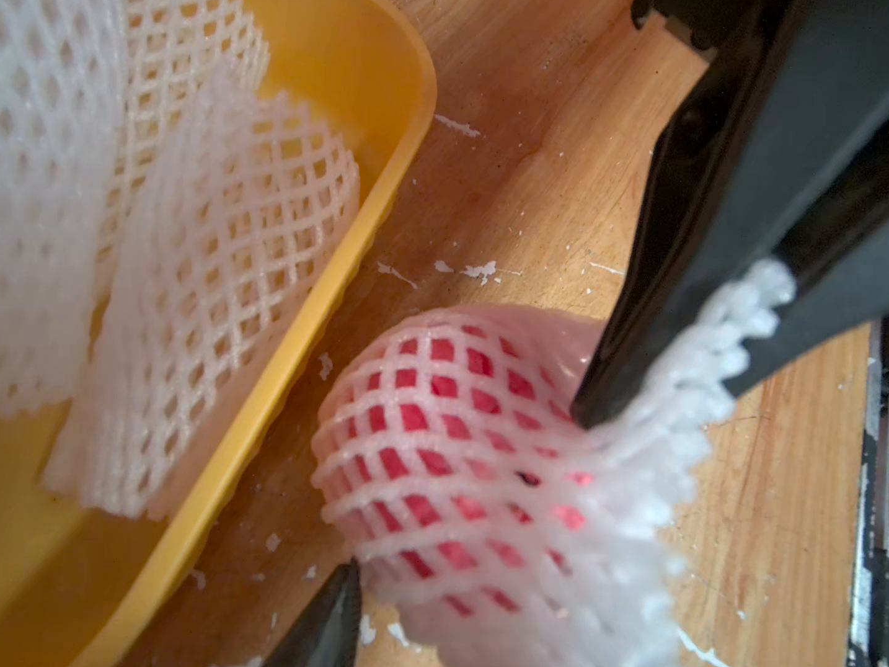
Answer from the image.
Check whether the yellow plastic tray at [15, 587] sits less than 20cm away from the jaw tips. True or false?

True

